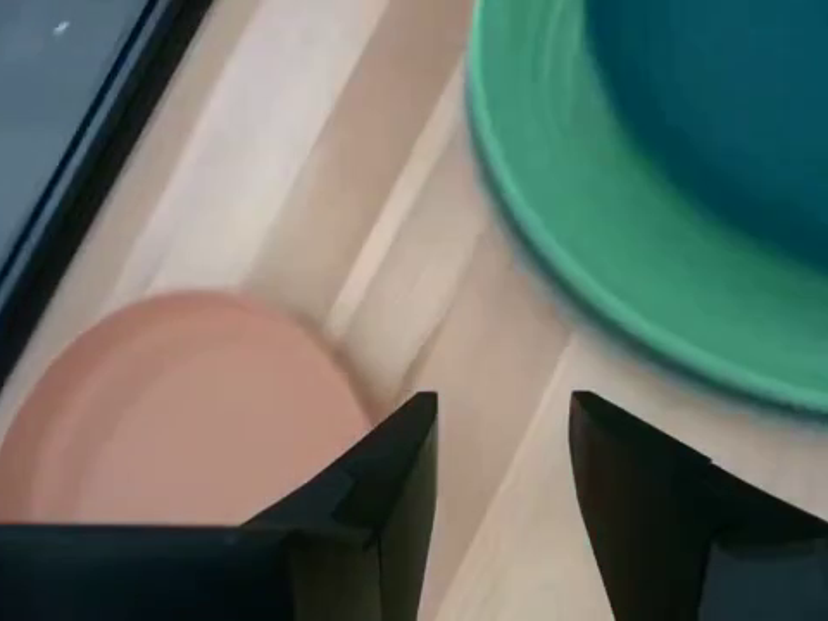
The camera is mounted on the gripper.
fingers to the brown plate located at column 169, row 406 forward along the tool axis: 12 centimetres
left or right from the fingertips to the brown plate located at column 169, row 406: left
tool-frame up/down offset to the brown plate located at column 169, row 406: 6 centimetres down
